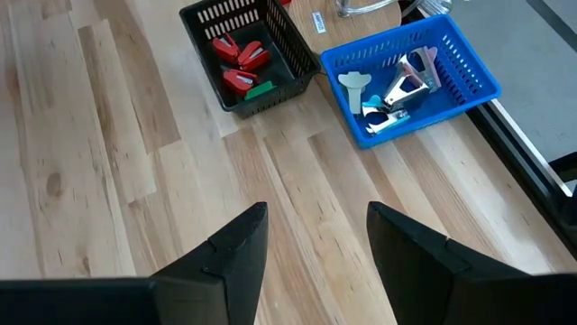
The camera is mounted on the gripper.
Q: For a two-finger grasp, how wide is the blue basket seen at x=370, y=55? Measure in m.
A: It measures about 0.154 m.
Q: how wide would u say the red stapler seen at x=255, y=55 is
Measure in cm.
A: About 3.7 cm.
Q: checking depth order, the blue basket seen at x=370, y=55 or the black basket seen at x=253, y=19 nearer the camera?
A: Pretty sure it's the blue basket.
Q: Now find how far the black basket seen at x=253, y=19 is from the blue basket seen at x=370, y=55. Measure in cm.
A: That's roughly 16.3 cm.
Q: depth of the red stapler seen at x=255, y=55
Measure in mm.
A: It's roughly 363 mm from the lens.
